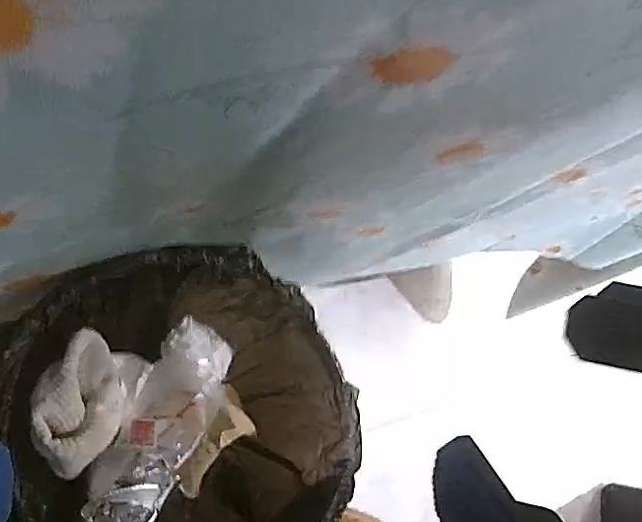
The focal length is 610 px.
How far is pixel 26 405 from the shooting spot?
35.4cm

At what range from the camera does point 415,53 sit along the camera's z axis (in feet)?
0.453

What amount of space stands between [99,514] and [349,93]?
33.9 cm

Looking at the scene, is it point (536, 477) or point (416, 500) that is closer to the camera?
point (416, 500)

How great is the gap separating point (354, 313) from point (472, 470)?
3.177ft

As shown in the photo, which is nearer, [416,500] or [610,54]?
[610,54]

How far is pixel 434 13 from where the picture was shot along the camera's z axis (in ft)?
0.390

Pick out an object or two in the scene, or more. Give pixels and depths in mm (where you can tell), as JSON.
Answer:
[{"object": "flattened plastic cup", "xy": [136, 504], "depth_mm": 388}, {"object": "crumpled clear plastic bag", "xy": [190, 366]}, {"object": "white sock-like wad", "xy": [77, 406], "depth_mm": 385}, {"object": "black bag", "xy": [314, 406], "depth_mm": 439}]

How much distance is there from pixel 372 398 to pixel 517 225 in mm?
631

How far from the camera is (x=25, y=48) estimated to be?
9.3 cm

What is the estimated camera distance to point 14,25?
0.084 meters

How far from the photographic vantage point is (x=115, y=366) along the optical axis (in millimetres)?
418

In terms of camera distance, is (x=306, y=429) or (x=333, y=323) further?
(x=333, y=323)

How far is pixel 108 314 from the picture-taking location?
413mm

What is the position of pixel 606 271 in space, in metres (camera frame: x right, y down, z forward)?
(0.403, 0.012, 0.792)

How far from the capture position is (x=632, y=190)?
17.35 inches

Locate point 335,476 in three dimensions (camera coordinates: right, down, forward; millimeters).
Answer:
(13, 152, 416)
